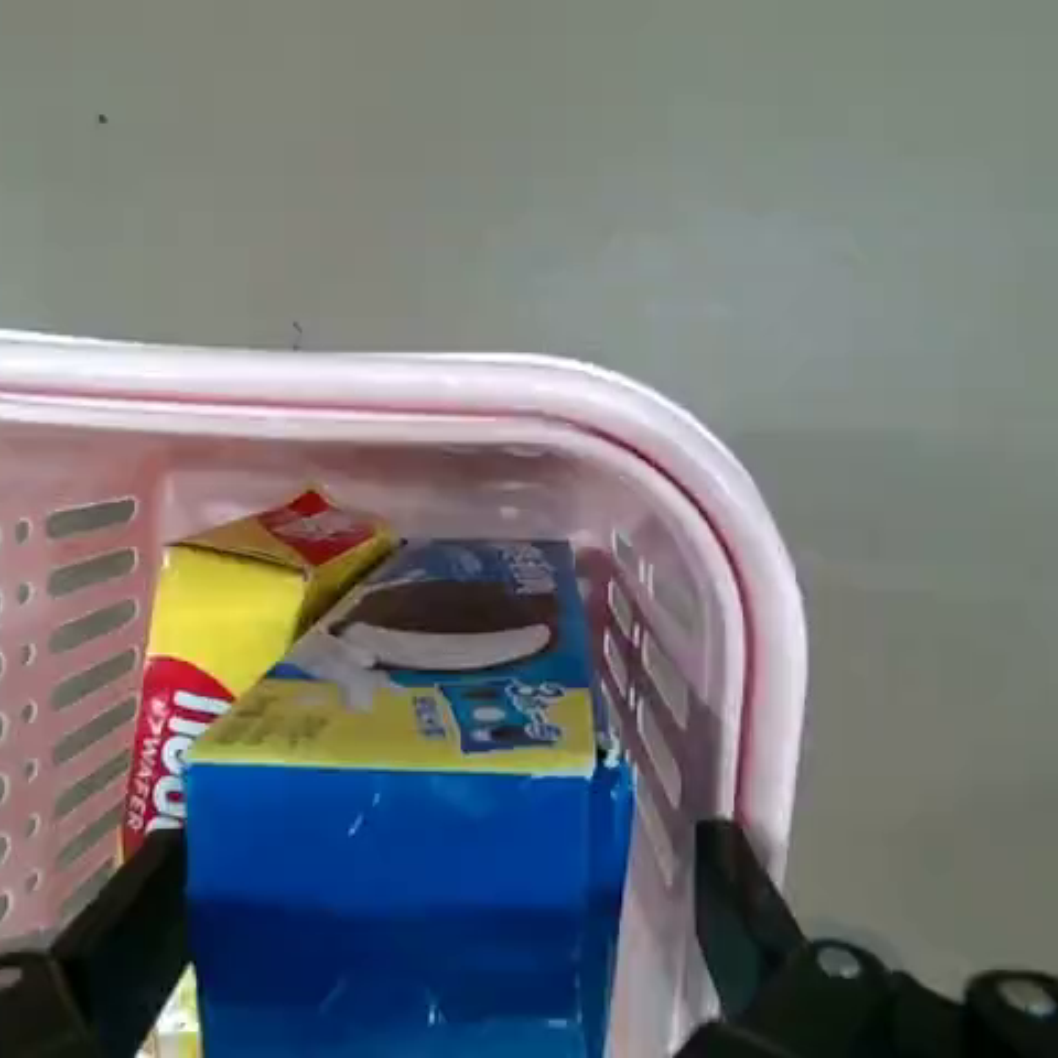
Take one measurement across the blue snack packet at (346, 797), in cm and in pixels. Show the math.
Physical size: about 6.4 cm
Opposite edges: (186, 797), (631, 797)
Size in the image = 631 - 186 = 445 px
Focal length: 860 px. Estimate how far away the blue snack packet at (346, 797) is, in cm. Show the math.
Distance from the camera = focal length * physical size / size in the image = 860 * 6.4 / 445 = 12.4 cm
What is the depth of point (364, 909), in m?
0.122
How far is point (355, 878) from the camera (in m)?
0.122
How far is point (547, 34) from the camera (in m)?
0.267
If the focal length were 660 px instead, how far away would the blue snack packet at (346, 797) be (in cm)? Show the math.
Distance from the camera = focal length * physical size / size in the image = 660 * 6.4 / 445 = 9.5 cm
